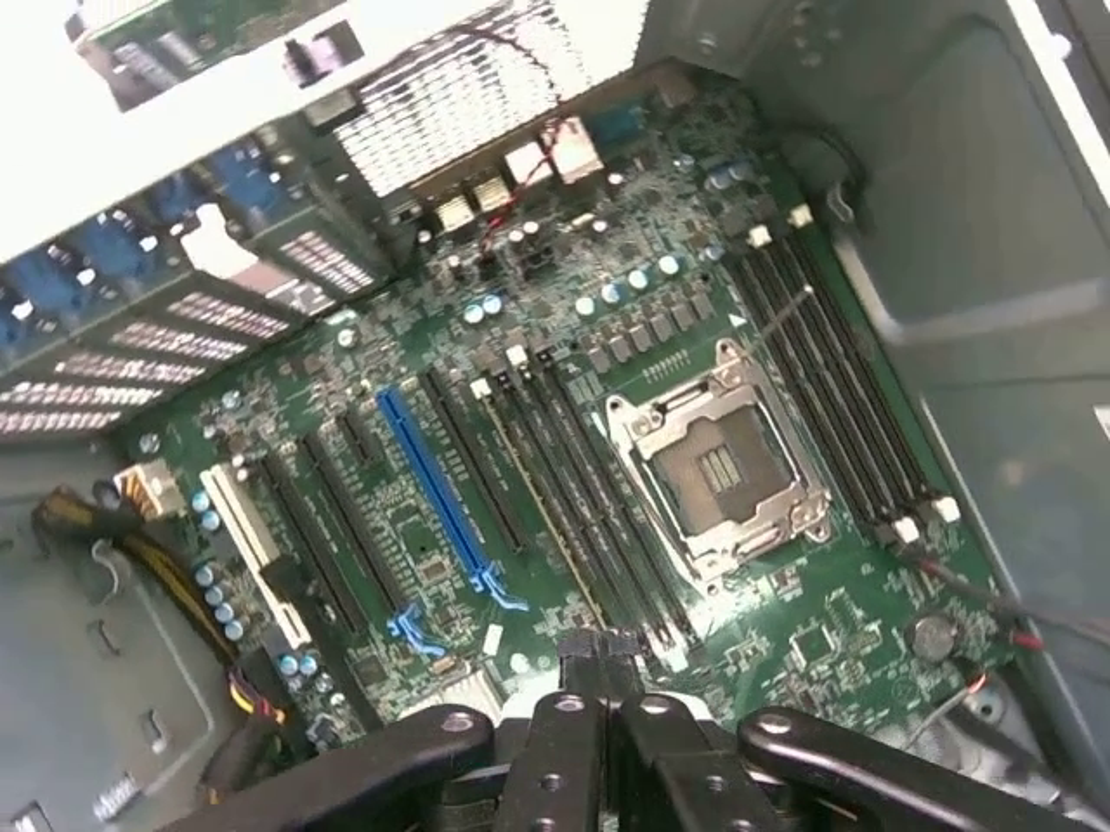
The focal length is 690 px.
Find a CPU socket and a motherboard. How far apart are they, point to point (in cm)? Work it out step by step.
CPU socket: at (718, 463), depth ≈ 30.9 cm
Motherboard: at (618, 408), depth ≈ 31.0 cm
Difference in the image plane ≈ 5.2 cm
Depth difference = 31.0 − 30.9 = 0.1 cm
Straight-line distance = √(difference in the image plane² + depth difference²) = √(5.2² + 0.1²) = 5.2 cm
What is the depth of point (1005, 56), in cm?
18.0
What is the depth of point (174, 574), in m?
0.293
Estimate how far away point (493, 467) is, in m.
0.309
